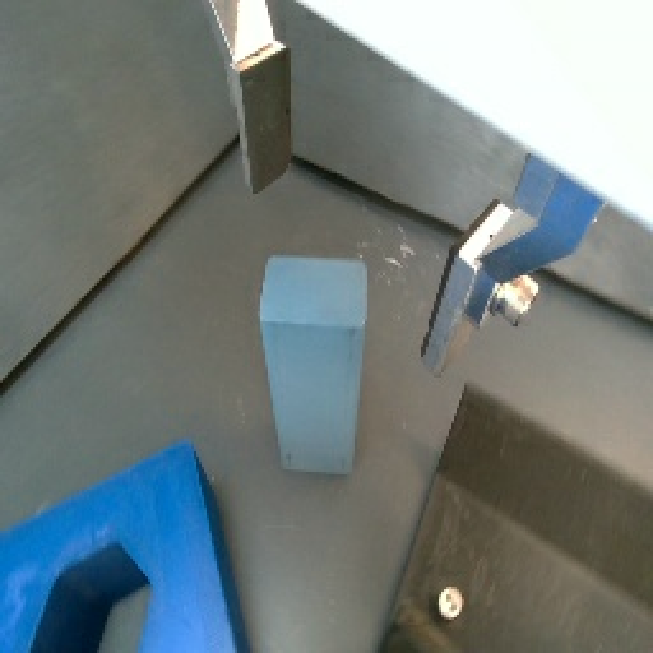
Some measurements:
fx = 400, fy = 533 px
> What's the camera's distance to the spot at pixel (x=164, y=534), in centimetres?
16.2cm
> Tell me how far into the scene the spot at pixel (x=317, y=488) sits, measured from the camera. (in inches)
8.7in
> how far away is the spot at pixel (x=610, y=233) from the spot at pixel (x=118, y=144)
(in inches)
14.1in
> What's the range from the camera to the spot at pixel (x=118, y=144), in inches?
11.9in
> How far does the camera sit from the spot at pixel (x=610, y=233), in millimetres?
270mm
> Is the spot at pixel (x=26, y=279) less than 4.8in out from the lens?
no
